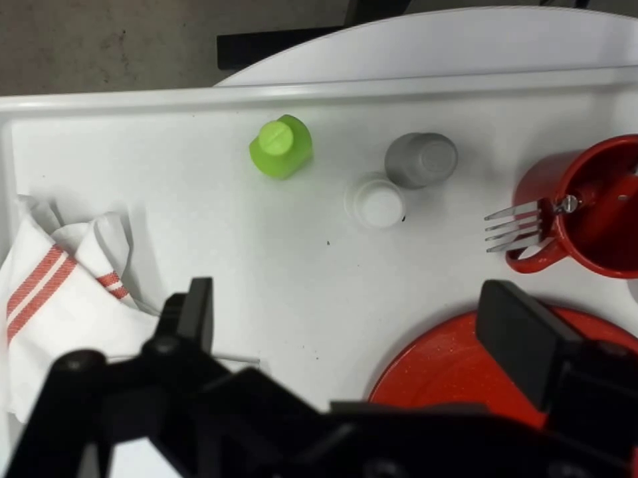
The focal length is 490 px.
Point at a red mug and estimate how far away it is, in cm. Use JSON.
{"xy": [631, 249], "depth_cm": 33.4}
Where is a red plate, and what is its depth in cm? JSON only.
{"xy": [444, 370], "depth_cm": 39.8}
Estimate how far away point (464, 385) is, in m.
0.401
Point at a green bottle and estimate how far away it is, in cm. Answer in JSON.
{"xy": [282, 145], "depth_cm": 28.7}
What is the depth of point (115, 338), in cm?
42.0
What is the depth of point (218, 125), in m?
0.406
